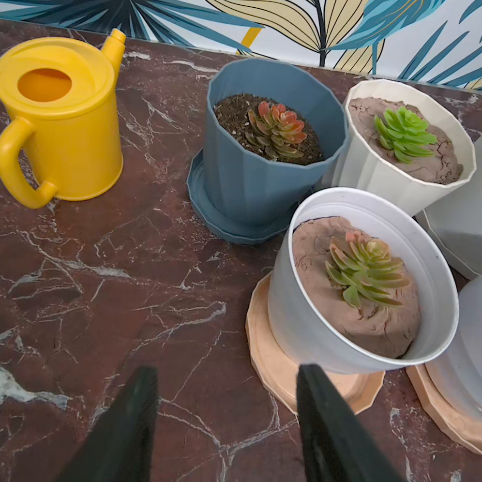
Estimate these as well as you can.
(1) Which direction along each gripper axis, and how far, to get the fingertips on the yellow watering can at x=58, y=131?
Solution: Travel 140 millimeters left, 8 millimeters up and 203 millimeters forward.
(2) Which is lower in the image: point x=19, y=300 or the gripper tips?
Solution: The gripper tips are lower in the image.
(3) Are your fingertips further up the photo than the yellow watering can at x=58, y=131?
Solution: No.
